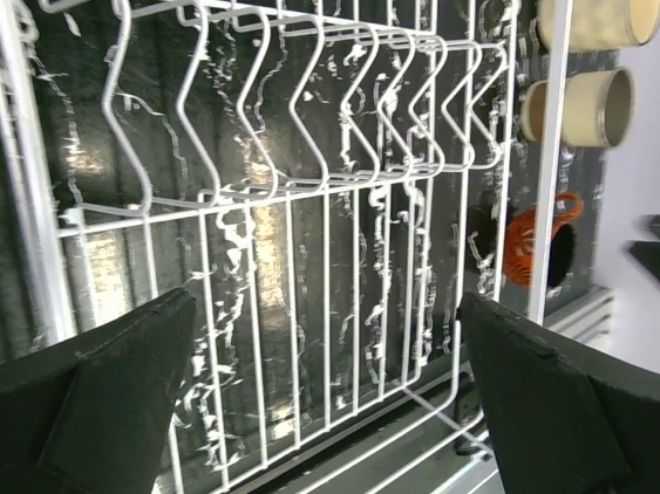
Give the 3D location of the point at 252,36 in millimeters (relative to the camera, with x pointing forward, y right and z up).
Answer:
(279, -48, 130)

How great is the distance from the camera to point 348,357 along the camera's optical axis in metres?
0.386

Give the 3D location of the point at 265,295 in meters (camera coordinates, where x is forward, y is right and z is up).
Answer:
(0.323, -0.045, -0.034)

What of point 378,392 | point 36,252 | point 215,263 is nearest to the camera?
point 36,252

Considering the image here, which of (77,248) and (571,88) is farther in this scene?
(571,88)

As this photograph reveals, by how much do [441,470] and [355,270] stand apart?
0.288 m

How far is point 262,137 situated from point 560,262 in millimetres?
362

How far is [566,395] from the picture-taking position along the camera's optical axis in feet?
0.272

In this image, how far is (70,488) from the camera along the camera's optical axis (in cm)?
7.9

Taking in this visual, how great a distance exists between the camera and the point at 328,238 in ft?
1.138

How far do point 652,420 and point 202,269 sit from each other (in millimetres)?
260

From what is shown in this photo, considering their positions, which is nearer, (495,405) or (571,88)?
(495,405)

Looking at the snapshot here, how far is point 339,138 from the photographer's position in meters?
0.335

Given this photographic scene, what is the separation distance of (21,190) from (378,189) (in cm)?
24.0

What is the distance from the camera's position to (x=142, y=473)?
10.8 centimetres

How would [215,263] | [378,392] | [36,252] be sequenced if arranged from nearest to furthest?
[36,252]
[215,263]
[378,392]

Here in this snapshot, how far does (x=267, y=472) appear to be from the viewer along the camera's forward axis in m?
0.357

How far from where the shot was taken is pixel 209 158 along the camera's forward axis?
0.275 m

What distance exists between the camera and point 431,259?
42.9 cm

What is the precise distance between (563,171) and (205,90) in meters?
0.462

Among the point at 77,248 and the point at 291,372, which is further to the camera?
the point at 291,372

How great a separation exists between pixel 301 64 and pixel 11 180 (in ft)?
0.599

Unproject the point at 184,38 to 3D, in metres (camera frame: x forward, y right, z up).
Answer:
(0.255, -0.082, 0.118)
